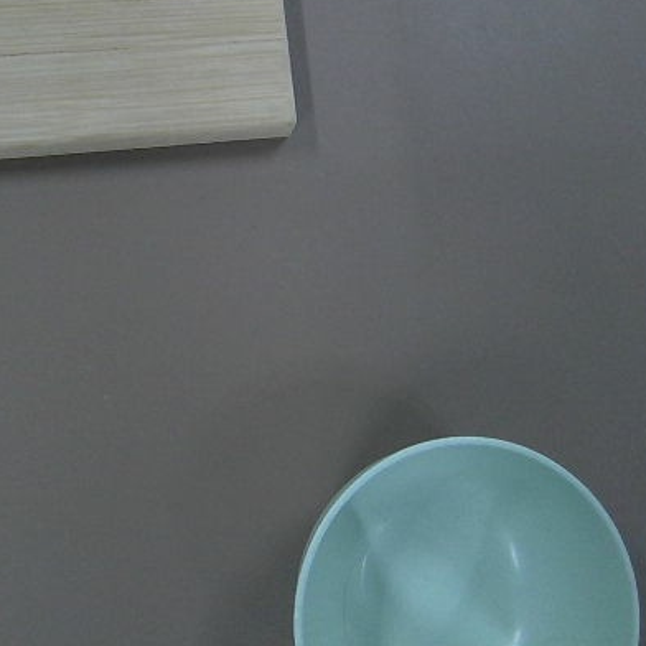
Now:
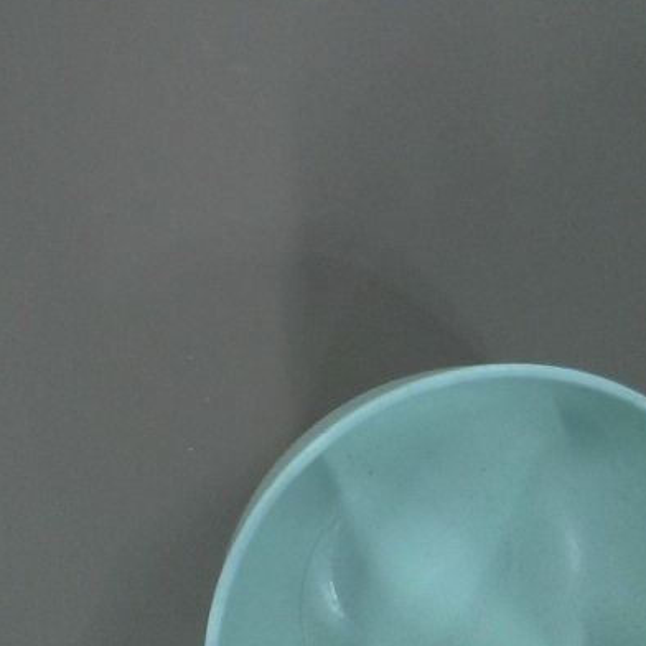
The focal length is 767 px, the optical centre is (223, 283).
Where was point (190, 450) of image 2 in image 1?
[267, 507]
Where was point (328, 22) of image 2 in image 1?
[345, 235]
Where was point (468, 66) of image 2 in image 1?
[432, 259]
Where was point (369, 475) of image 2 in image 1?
[385, 521]
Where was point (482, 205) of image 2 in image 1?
[446, 344]
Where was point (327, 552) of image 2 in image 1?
[359, 576]
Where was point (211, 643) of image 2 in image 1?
[298, 610]
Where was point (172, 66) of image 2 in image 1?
[252, 263]
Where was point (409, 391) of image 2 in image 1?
[407, 454]
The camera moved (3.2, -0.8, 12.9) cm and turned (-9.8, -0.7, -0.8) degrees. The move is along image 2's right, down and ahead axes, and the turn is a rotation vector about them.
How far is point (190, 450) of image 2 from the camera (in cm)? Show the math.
Same point in image 1: (267, 507)
Lens distortion: small
Corrected for the turn = (267, 507) rotated by (9.8, 0.7, 0.8) degrees = (273, 371)
Disparity in x = 273 − 190 = 83 px
Pixels from centre = 273 − 223 = 50 px
Depth = (focal length × move right − pixels from centre × move ahead) ÷ disparity = (767 × 3.2 − 50 × 12.9) ÷ 83 = (2454.4 − 645) ÷ 83 = 1809.4 ÷ 83 = 21.8 cm
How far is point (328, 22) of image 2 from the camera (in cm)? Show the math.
Same point in image 1: (345, 235)
Lens distortion: small
Corrected for the turn = (345, 235) rotated by (9.8, 0.7, 0.8) degrees = (360, 102)
Disparity in y = 102 − 22 = 80 px
Pixels from centre = 102 − 283 = -181 px
Depth = (focal length × move down − pixels from centre × move ahead) ÷ disparity = (767 × (-0.8) − (-181) × 12.9) ÷ 80 = (-613.6 − (-2334.9)) ÷ 80 = 1721.3 ÷ 80 = 21.5 cm
